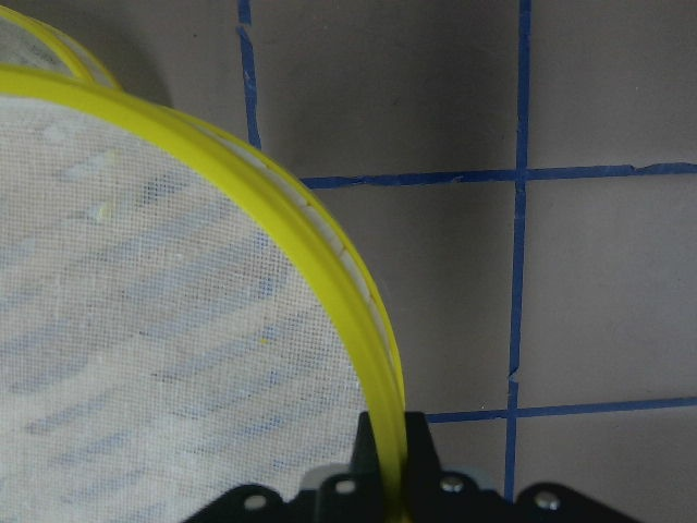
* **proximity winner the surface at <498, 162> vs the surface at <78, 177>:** The surface at <78, 177>
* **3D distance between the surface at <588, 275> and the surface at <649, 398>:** 0.152 m
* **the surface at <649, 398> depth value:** 0.515 m
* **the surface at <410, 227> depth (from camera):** 0.466 m
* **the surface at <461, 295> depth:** 0.483 m
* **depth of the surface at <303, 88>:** 0.436 m
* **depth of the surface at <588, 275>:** 0.483 m
